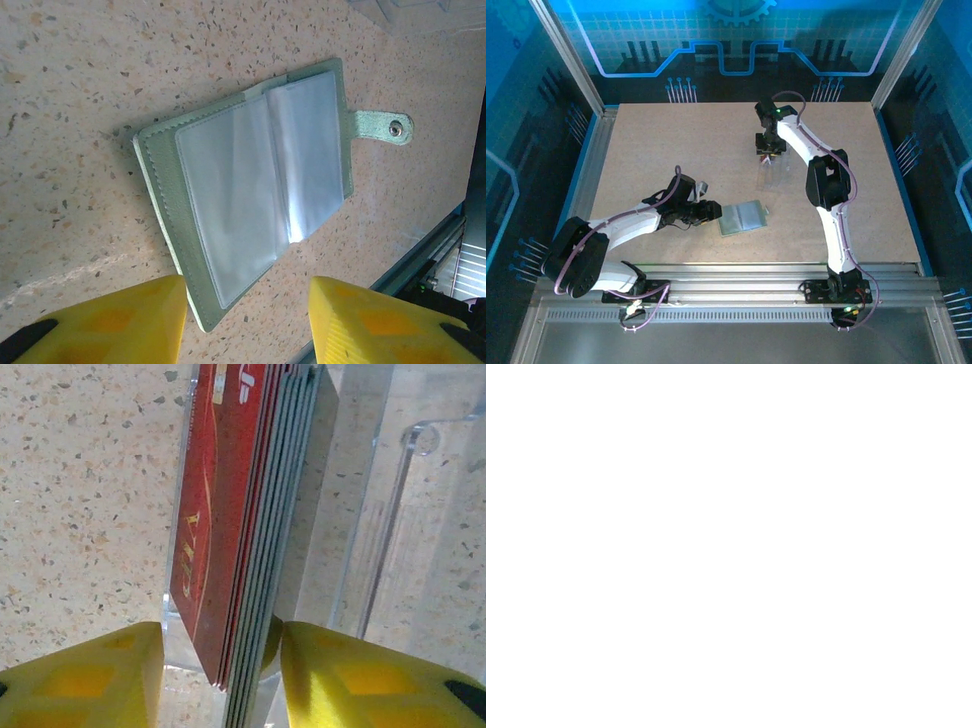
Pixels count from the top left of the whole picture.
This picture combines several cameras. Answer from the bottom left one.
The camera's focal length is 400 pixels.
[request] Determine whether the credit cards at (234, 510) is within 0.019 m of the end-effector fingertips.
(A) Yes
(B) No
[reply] (B) No
